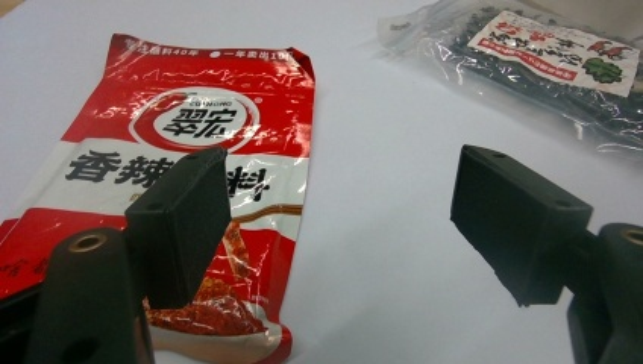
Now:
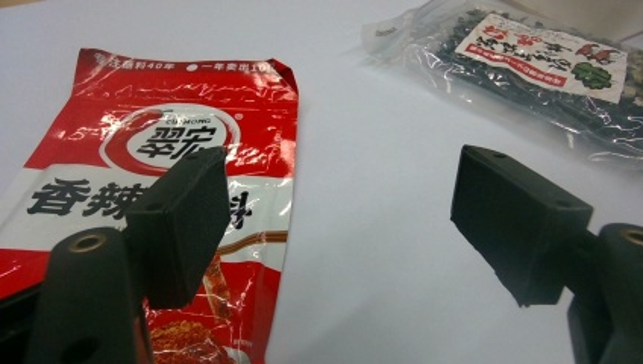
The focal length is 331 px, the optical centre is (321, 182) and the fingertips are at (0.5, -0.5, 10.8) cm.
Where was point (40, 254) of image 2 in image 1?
[77, 214]
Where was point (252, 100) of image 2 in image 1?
[271, 86]
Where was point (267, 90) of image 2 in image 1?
[285, 77]
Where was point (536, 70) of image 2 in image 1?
[546, 64]
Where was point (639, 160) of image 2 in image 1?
out of view
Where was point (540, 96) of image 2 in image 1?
[550, 88]
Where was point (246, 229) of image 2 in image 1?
[264, 201]
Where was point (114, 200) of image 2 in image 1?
[143, 171]
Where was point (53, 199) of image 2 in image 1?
[88, 168]
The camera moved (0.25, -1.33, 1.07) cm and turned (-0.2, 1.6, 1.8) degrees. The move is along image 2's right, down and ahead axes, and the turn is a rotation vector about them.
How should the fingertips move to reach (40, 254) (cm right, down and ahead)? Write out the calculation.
Match in image 1: (77, 214)
Lens distortion: small
Corrected for the turn = (77, 214) rotated by (0.2, -1.6, -1.8) degrees = (64, 221)
Parallax in y = 221 − 254 = -33 px
Pixels from centre = 221 − 182 = 39 px
Depth = (focal length × move down − pixels from centre × move ahead) / parallax = (331 × (-1.33) − 39 × 1.07) / (-33) = (-440.23 − 41.73) / (-33) = -481.96 / (-33) = 14.6 cm
Right of the camera ≈ -12.6 cm
Down from the camera ≈ 3.2 cm
From the fingertips = (right, down, depth) − fingertips = (-12.6, 3.2, 14.6) − (0.5, -0.5, 10.8) = (-13.1, 3.7, 3.8) cm
Between the fingers? no
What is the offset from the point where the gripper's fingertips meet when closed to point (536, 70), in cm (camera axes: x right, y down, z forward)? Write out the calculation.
Match in image 1: (546, 64)
Lens distortion: small
Corrected for the turn = (546, 64) rotated by (0.2, -1.6, -1.8) degrees = (529, 58)
Parallax in y = 58 − 70 = -12 px
Pixels from centre = 58 − 182 = -124 px
Depth = (focal length × move down − pixels from centre × move ahead) / parallax = (331 × (-1.33) − (-124) × 1.07) / (-12) = (-440.23 − (-132.68)) / (-12) = -307.55 / (-12) = 25.6 cm
Right of the camera ≈ 16.8 cm
Down from the camera ≈ -8.8 cm
From the fingertips = (right, down, depth) − fingertips = (16.8, -8.8, 25.6) − (0.5, -0.5, 10.8) = (16.3, -8.3, 14.8) cm
Between the fingers? no
